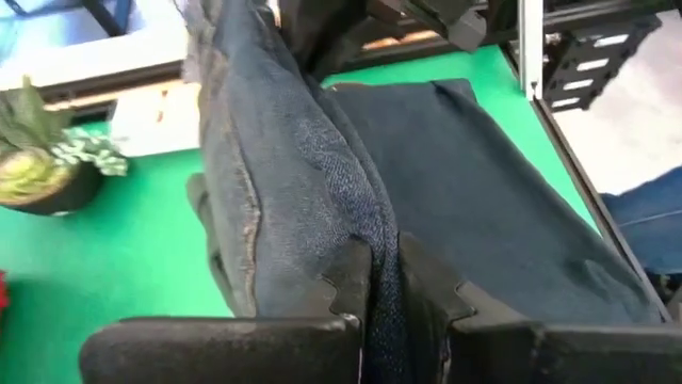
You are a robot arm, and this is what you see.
Input: In terms of depth, which comes first from the camera: point (664, 217) or point (310, 191)?
1: point (664, 217)
2: point (310, 191)
Output: 2: point (310, 191)
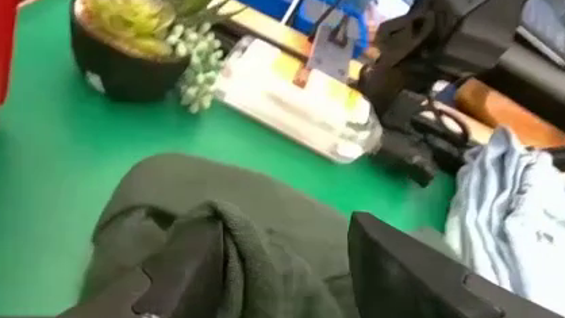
Input: In terms of depth, which comes first from the camera: point (407, 104) or point (277, 23)?
1: point (277, 23)
2: point (407, 104)
Output: 2: point (407, 104)
